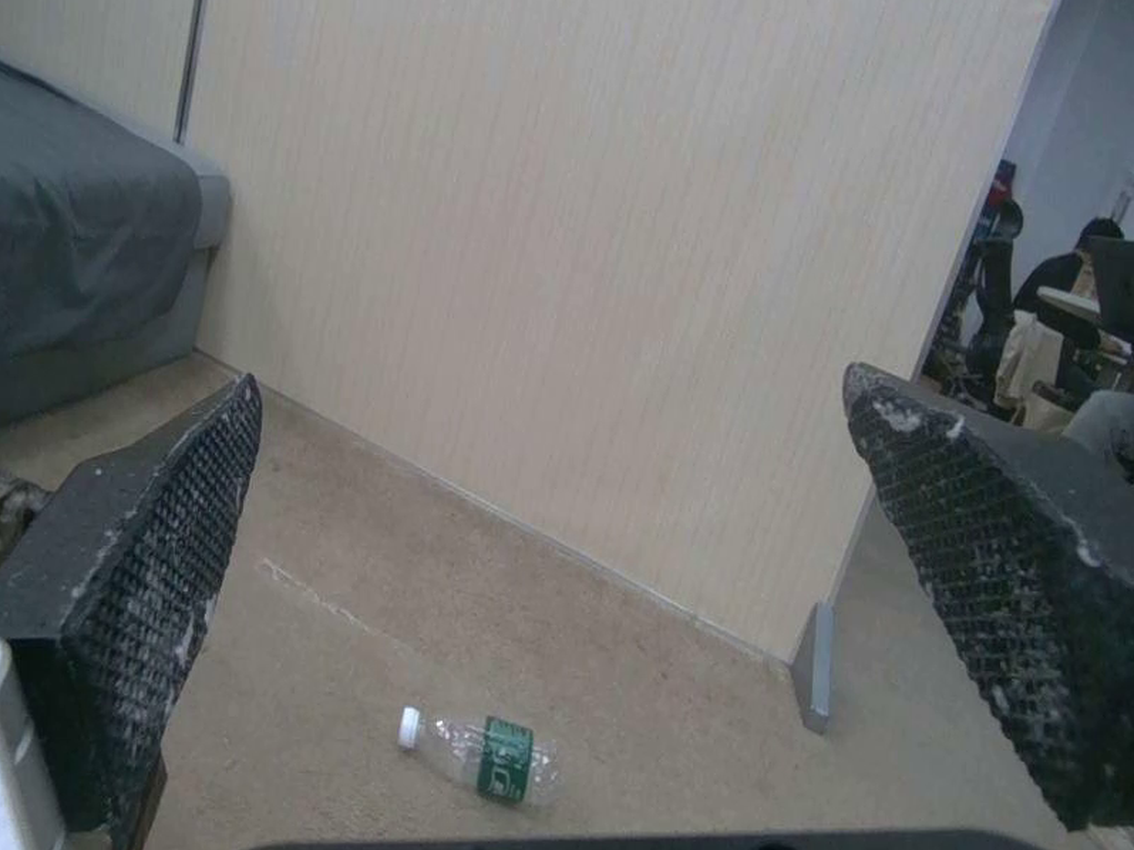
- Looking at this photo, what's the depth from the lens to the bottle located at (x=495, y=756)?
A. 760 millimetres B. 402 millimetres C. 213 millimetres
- A.
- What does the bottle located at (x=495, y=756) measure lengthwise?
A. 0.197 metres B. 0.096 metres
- A.
